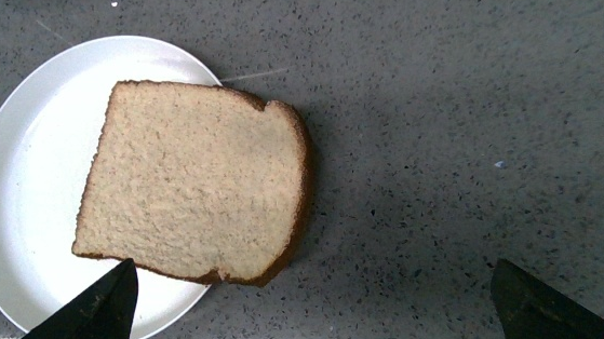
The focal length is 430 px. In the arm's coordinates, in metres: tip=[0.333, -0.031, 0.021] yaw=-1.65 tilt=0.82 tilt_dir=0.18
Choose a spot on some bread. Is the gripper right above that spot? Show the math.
Bread: at (198, 188)
Spot straight below the gripper: (353, 281)
Gap right in the image ≈ -0.075 m
Gap up in the image ≈ 0.046 m
Image right, in the arm's axes = (cos(yaw), sin(yaw)) = (cos(-1.65), sin(-1.65)) = (-0.079, -0.997)
Image up, in the arm's axes = (-sin(yaw), cos(yaw)) = (0.997, -0.079)
Move = gap right * image right + gap up * image up = -0.075 * (-0.079, -0.997) + 0.046 * (0.997, -0.079) = (0.052, 0.071) m
Target = tip + move = (0.333, -0.031) + (0.052, 0.071) = (0.385, 0.040) m
Distance to move = sqrt(0.052^2 + 0.071^2) = 0.088 m
Lined up (within 0.02 m)? 0.088 >= 0.02, so no
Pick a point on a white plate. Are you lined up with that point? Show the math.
White plate: at (37, 150)
Spot straight below the gripper: (353, 281)
Gap right in the image ≈ -0.205 m
Gap up in the image ≈ 0.083 m
Image right, in the arm's axes = (cos(yaw), sin(yaw)) = (cos(-1.65), sin(-1.65)) = (-0.079, -0.997)
Image up, in the arm's axes = (-sin(yaw), cos(yaw)) = (0.997, -0.079)
Move = gap right * image right + gap up * image up = -0.205 * (-0.079, -0.997) + 0.083 * (0.997, -0.079) = (0.099, 0.198) m
Target = tip + move = (0.333, -0.031) + (0.099, 0.198) = (0.432, 0.167) m
Distance to move = sqrt(0.099^2 + 0.198^2) = 0.221 m
Lined up (within 0.02 m)? 0.221 >= 0.02, so no
